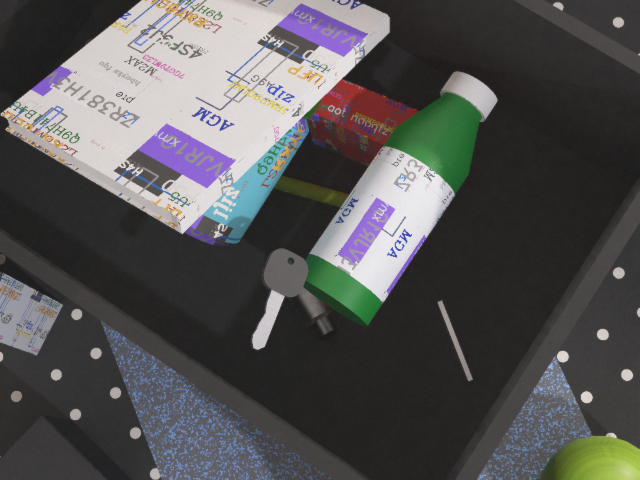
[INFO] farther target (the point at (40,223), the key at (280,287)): The point at (40,223)
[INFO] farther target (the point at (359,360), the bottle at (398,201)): The point at (359,360)
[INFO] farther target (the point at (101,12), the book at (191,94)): The point at (101,12)
